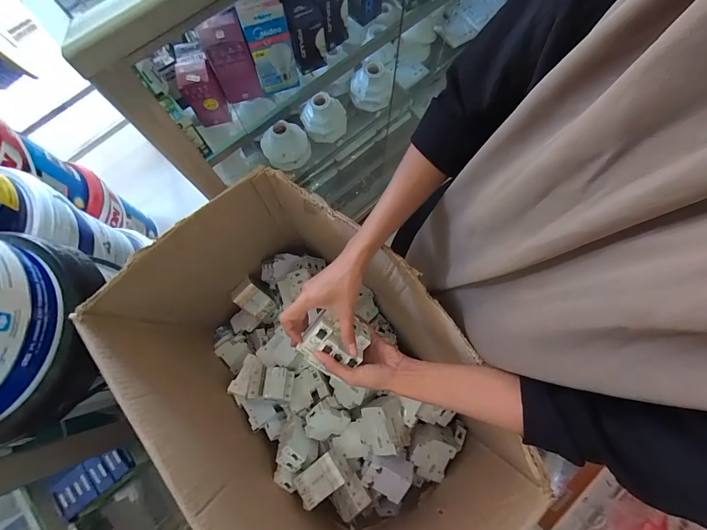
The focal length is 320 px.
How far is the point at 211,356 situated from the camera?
701 millimetres

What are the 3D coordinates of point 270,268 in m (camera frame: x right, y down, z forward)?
(-0.177, 0.008, 0.684)

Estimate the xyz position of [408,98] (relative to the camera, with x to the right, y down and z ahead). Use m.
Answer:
(0.150, -0.458, 0.889)

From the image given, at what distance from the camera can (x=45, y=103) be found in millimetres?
1114

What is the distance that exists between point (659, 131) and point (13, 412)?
2.193 ft

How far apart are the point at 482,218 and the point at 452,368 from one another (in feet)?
0.61

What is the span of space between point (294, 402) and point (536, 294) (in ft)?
1.72

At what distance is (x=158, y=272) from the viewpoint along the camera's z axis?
0.47 metres

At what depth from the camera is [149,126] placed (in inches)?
15.75

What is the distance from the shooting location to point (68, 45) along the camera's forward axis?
0.29 m

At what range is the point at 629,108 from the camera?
15.0cm

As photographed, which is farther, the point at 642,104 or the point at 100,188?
the point at 100,188

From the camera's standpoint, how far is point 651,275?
0.517 feet

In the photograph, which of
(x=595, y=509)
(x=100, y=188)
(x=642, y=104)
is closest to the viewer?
(x=642, y=104)

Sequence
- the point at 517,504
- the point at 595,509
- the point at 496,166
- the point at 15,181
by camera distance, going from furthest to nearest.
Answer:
the point at 15,181, the point at 595,509, the point at 517,504, the point at 496,166

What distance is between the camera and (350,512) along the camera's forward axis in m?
0.57

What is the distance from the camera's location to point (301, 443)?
0.59 m

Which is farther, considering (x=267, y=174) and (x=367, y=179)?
(x=367, y=179)

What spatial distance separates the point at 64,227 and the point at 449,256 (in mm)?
810

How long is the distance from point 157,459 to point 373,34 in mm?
978

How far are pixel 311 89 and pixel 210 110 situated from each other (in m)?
0.19

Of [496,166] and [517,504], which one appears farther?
[517,504]

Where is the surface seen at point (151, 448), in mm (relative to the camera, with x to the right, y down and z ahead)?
(-232, 210, 370)
